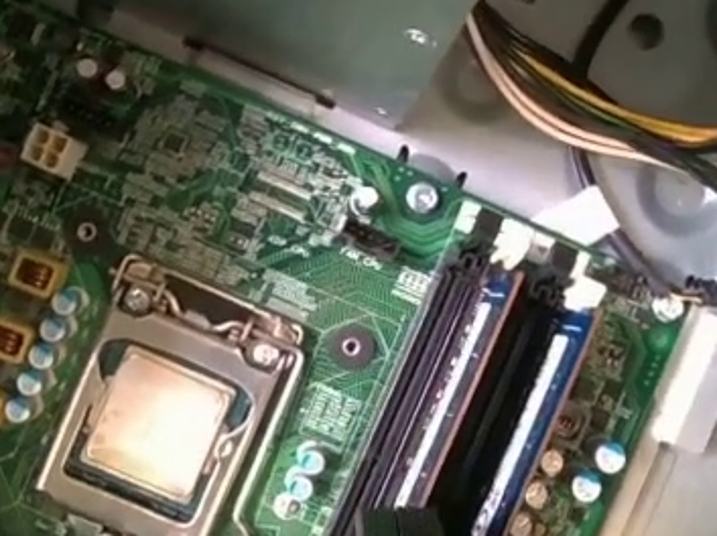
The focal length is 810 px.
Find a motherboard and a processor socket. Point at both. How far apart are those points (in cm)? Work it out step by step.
Motherboard: at (94, 329), depth ≈ 20.5 cm
Processor socket: at (179, 400), depth ≈ 20.5 cm
Difference across the image ≈ 2.8 cm
Depth difference = 20.5 - 20.5 = 0.0 cm
Straight-line distance = sqrt(difference across the image^2 + depth difference^2) = sqrt(2.8^2 + 0.0^2) = 2.8 cm
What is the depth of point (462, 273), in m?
0.206
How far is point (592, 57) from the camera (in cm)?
22.3
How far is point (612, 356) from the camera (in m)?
0.216
